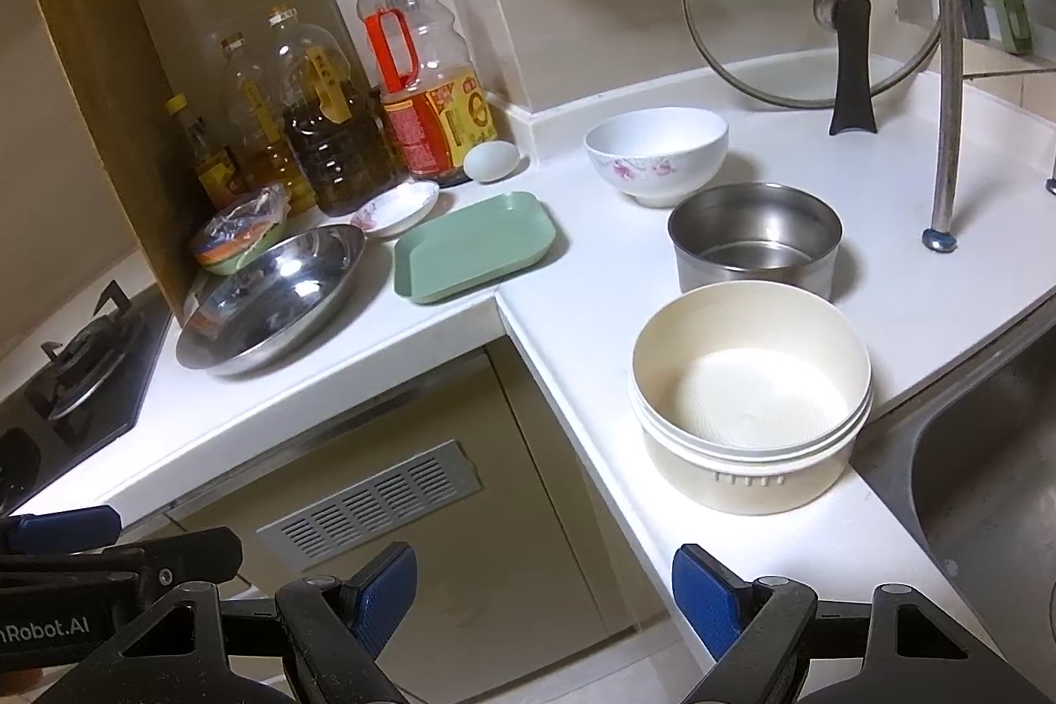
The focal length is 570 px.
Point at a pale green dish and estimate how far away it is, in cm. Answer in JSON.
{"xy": [464, 249], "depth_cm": 47.8}
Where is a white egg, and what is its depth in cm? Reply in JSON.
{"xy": [497, 157], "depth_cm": 56.0}
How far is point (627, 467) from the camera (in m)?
0.285
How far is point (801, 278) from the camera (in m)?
0.297
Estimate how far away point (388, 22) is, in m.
0.465
